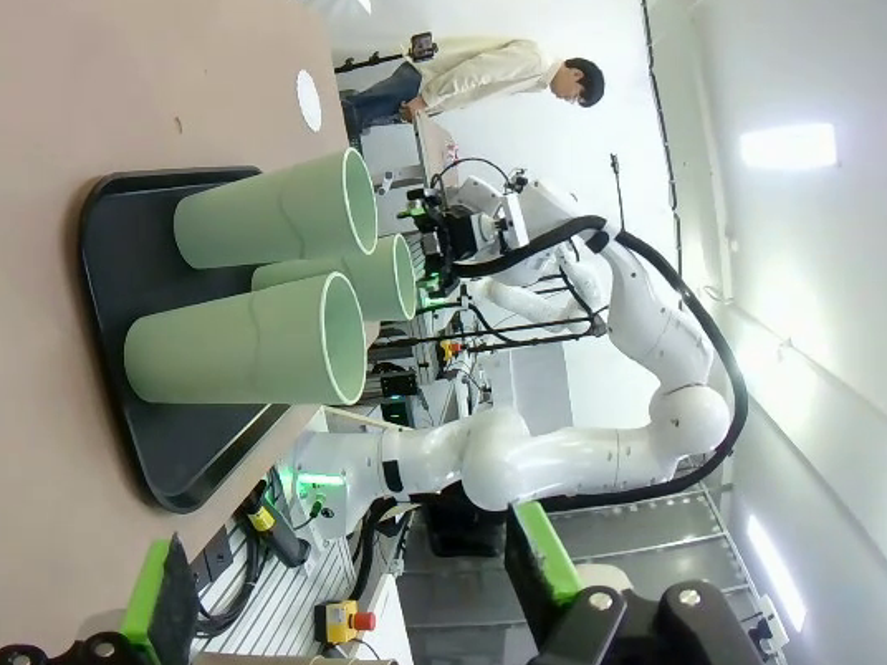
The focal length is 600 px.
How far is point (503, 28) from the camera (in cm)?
300.2
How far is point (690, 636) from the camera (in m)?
0.08
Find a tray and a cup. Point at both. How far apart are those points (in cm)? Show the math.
Tray: pixel (184, 447), depth ≈ 46.1 cm
Cup: pixel (311, 210), depth ≈ 42.2 cm
Difference in the image plane ≈ 21.0 cm
Depth difference = 46.1 - 42.2 = 3.9 cm
Straight-line distance = √(difference in the image plane² + depth difference²) = √(21.0² + 3.9²) = 21.4 cm
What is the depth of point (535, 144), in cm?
322.2
